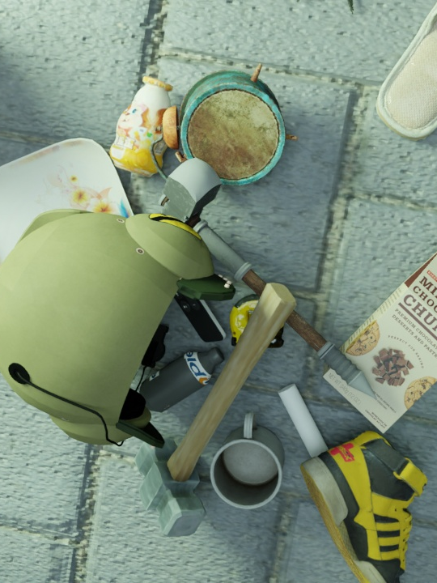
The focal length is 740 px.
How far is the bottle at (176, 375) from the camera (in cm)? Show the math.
Edge pixels: (145, 401), (222, 353)
Real size across the view ≈ 11.0 cm
Size in the image = √((222 - 145)² + (401 - 353)²) = 91 px
Depth = focal length · real size / size in the image = 740 · 11.0 / 91 = 89.5 cm
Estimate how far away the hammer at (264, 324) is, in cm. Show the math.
Edge pixels: (274, 283), (165, 534)
Real size across the view ≈ 30.4 cm
Size in the image = √((274 - 165)² + (534 - 283)²) = 274 px
Depth = focal length · real size / size in the image = 740 · 30.4 / 274 = 82.1 cm
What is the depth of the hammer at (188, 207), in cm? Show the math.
Edge pixels: (163, 194), (373, 391)
Real size across the view ≈ 31.8 cm
Size in the image = √((373 - 163)² + (391 - 194)²) = 288 px
Depth = focal length · real size / size in the image = 740 · 31.8 / 288 = 81.7 cm
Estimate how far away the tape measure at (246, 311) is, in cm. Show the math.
Edge pixels: (229, 326), (283, 326)
Real size across the view ≈ 6.5 cm
Size in the image = 283 - 229 = 54 px
Depth = focal length · real size / size in the image = 740 · 6.5 / 54 = 89.1 cm
